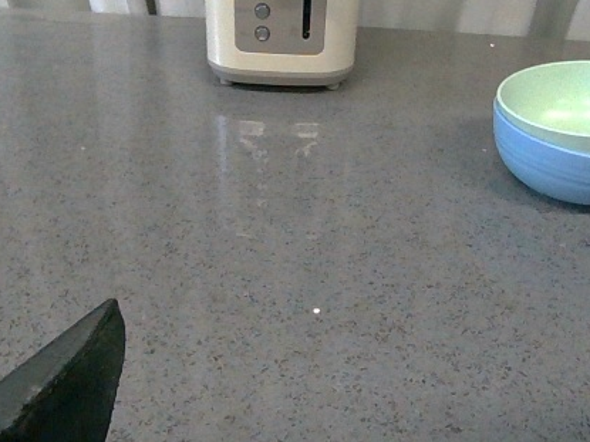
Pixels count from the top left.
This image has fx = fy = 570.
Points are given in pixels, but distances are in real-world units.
Prompt: I want to know how far the point at (548, 147) is from the point at (66, 181).
Response: 34.4 cm

Prompt: From the camera's viewpoint, is the point at (548, 147) closer in than the point at (66, 181)? Return a boolean.
Response: true

Prompt: distance between the point at (414, 27) and the point at (513, 373)?
Response: 62.8 cm

Prompt: Depth reading at the point at (300, 166)?
Response: 45.7 cm

Prompt: Which is the far one, the point at (414, 27) or the point at (513, 373)?
Response: the point at (414, 27)

